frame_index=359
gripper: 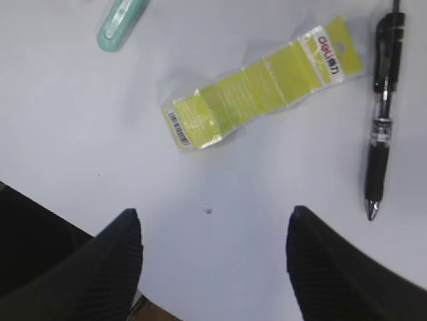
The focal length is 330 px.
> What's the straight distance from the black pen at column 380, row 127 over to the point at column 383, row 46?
0.052 metres.
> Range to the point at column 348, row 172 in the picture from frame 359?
0.238 metres.
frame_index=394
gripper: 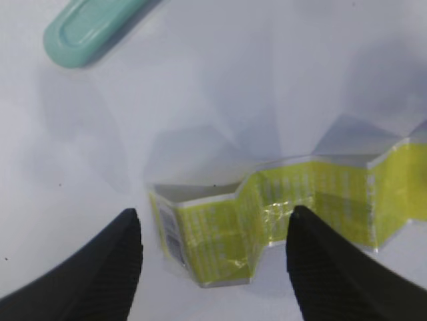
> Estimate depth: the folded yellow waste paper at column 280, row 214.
0.133 metres.
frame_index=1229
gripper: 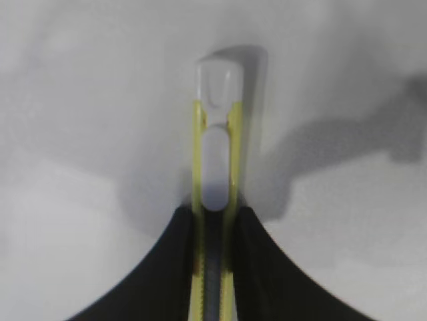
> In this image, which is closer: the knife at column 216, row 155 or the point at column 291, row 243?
The knife at column 216, row 155.
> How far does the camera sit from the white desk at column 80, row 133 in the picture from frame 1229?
0.111 metres.
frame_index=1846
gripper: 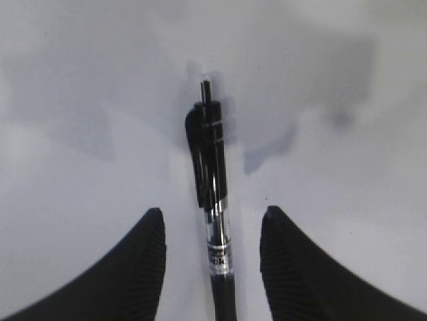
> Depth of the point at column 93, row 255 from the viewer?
0.160 metres.
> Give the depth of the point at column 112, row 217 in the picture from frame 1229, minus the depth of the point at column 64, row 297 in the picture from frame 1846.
0.054 metres.
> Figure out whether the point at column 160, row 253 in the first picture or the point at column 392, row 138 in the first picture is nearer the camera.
The point at column 392, row 138 in the first picture.
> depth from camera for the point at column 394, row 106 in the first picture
0.225 metres.
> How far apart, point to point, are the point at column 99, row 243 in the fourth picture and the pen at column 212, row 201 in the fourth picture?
0.060 metres.
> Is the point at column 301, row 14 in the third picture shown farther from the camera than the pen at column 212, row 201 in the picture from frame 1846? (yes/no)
No.
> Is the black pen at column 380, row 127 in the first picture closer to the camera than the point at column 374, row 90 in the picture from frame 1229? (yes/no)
No.
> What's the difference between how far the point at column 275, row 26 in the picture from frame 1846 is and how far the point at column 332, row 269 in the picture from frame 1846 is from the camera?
0.058 metres.
